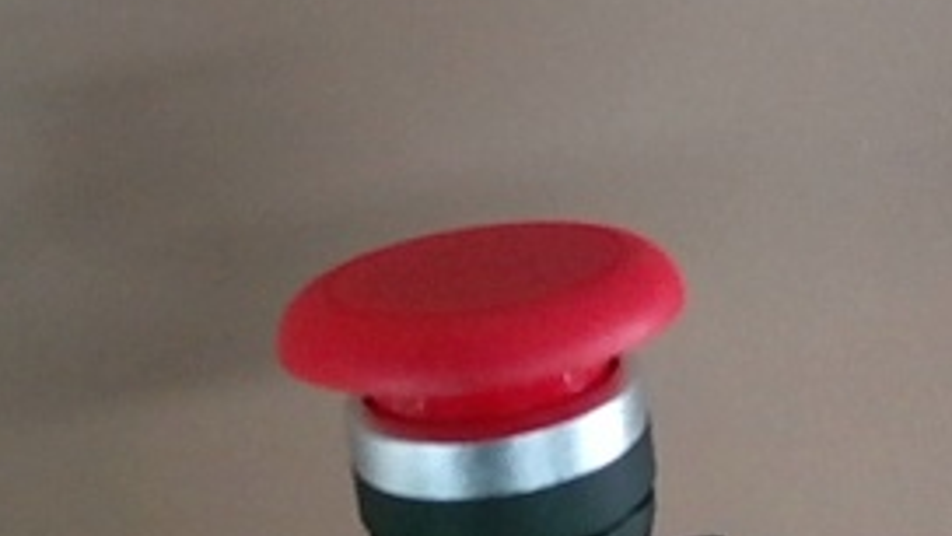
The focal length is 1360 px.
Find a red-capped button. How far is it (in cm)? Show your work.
Location: (477, 327)
Edge pixels: (282, 355), (682, 305)
Span in pixels = √((682 − 282)² + (355 − 305)²) = 403 px
True span ≈ 3.7 cm
Depth = focal length × true span / span in pixels = 1360 × 3.7 / 403 = 12.5 cm
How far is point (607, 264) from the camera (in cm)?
13.0
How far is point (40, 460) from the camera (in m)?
0.34
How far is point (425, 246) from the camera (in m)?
0.14
